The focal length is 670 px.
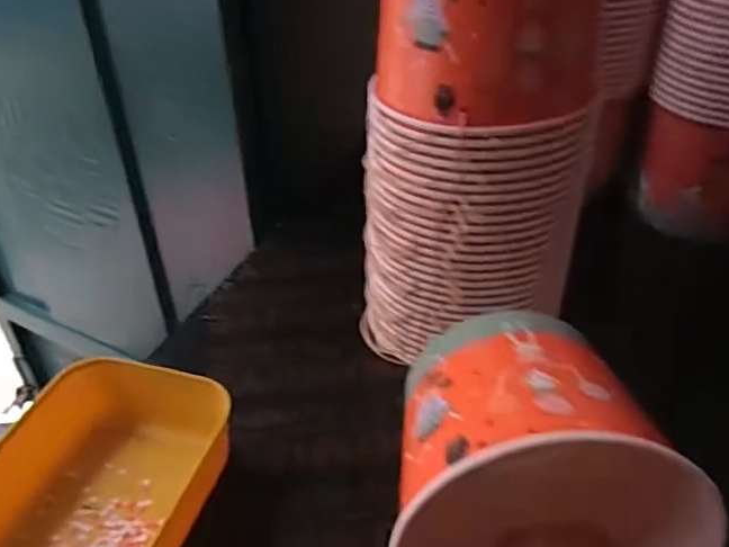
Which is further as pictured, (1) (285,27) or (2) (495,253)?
(1) (285,27)

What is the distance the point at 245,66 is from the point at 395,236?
28.3 centimetres

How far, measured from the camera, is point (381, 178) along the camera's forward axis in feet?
1.638

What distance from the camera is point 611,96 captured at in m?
0.727

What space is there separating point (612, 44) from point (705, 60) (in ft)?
0.309

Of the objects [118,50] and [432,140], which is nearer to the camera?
[432,140]

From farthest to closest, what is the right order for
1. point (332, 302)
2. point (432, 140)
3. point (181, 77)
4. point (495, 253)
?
point (181, 77) > point (332, 302) > point (495, 253) > point (432, 140)

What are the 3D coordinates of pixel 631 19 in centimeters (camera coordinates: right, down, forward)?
(25.9, -24.6, 68.8)

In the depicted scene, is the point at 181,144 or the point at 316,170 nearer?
the point at 316,170

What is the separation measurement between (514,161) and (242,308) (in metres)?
0.301

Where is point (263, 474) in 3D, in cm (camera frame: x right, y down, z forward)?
(-7.4, 14.7, 48.0)

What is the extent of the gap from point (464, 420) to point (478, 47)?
22.2cm

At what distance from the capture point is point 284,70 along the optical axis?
697mm

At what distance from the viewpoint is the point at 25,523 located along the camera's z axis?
16.98 inches

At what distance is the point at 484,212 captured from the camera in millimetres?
471

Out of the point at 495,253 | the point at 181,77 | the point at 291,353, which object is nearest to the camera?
the point at 495,253

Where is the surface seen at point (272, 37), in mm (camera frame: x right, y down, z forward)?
(-91, -232, 678)

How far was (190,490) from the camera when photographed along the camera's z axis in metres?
0.408

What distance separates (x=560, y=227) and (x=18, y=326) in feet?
3.823

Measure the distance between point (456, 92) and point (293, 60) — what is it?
31.3cm

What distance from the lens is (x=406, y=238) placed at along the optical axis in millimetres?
502

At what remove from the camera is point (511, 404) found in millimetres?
335

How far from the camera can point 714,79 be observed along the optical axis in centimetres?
64.8
